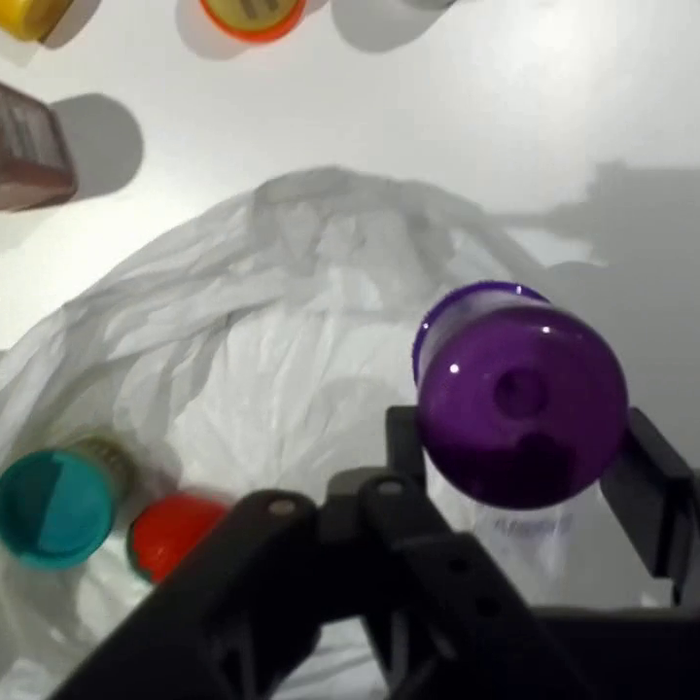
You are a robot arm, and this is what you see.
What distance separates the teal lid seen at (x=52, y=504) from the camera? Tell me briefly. Roughly 307 millimetres.
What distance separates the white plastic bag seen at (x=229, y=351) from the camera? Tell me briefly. Roughly 349 millimetres.
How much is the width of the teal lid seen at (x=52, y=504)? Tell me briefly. The teal lid seen at (x=52, y=504): about 50 millimetres.
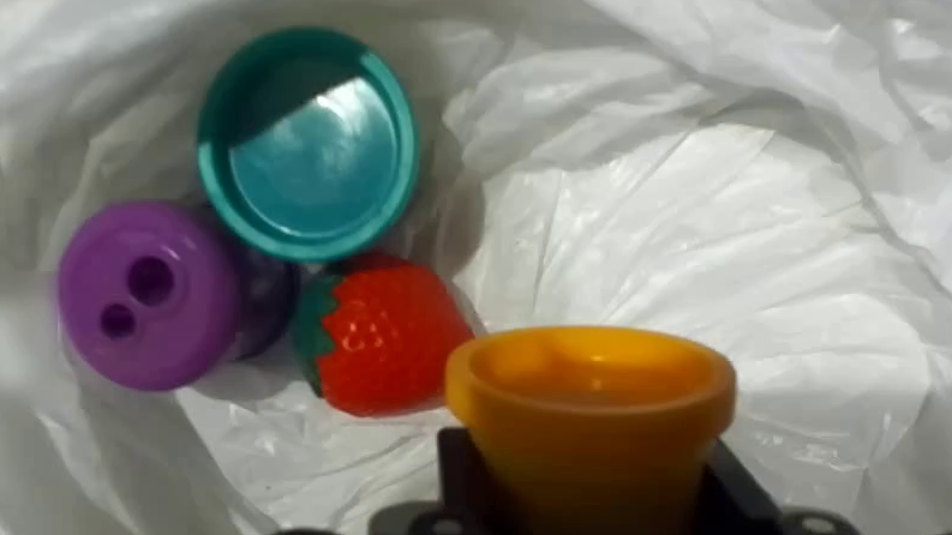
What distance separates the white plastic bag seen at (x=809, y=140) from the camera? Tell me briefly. Roughly 227 millimetres.
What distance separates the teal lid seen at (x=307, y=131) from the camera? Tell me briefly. Roughly 198 millimetres.
